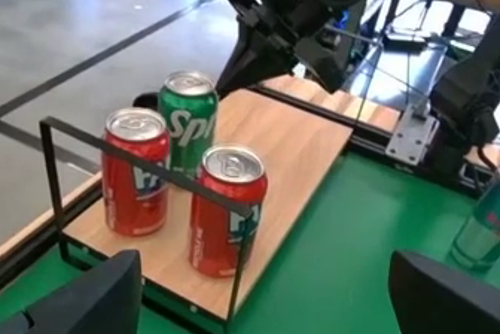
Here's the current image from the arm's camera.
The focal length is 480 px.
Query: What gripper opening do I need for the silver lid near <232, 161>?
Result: 2.0 inches.
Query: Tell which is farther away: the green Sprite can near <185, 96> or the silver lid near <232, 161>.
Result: The green Sprite can.
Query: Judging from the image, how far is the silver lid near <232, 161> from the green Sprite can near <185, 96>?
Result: 4.5 inches.
